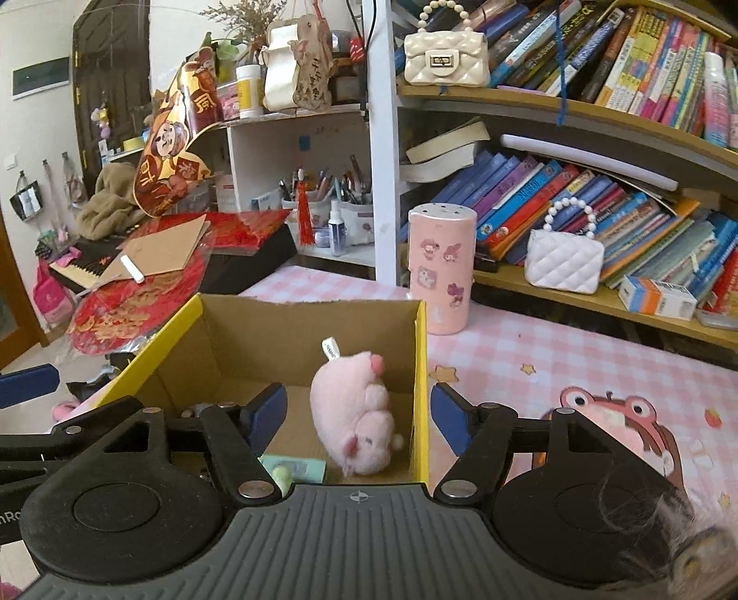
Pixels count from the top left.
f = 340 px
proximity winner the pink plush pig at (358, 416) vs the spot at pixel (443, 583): spot at pixel (443, 583)
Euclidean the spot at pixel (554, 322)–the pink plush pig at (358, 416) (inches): 14.2
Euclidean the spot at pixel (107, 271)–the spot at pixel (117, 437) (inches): 29.9
